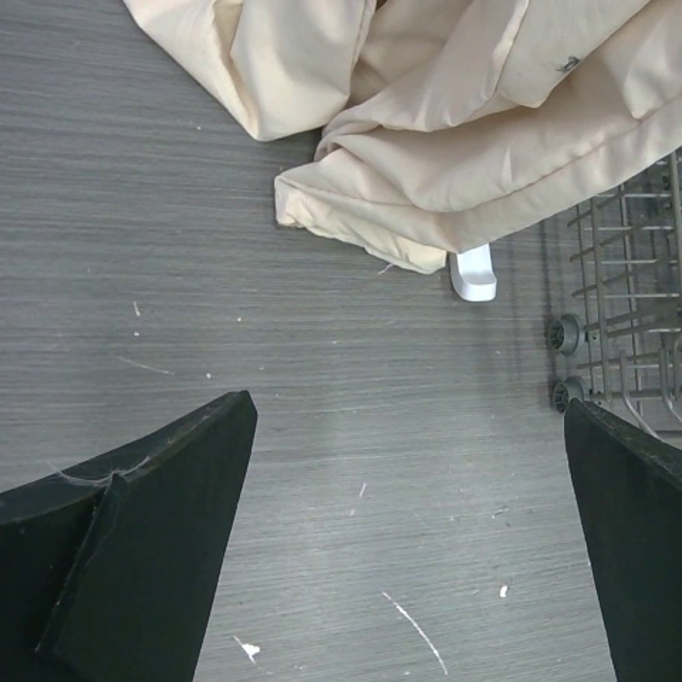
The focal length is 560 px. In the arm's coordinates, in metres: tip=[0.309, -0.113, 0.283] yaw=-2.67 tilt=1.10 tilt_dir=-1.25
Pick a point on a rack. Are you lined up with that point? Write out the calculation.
Rack: at (645, 270)
Spot straight below the gripper: (304, 434)
Offset right in the image ≈ 0.293 m
Offset up in the image ≈ 0.152 m
Image right, in the arm's axes = (cos(yaw), sin(yaw)) = (cos(-2.67), sin(-2.67)) = (-0.891, -0.454)
Image up, in the arm's axes = (-sin(yaw), cos(yaw)) = (0.454, -0.891)
Move = offset right × image right + offset up × image up = 0.293 × (-0.891, -0.454) + 0.152 × (0.454, -0.891) = (-0.192, -0.268) m
New position = tip + move = (0.309, -0.113) + (-0.192, -0.268) = (0.117, -0.381) m
Distance to move = √((-0.192)² + (-0.268)²) = 0.330 m
Lined up (within 0.02 m)? 0.330 ≥ 0.02, so no
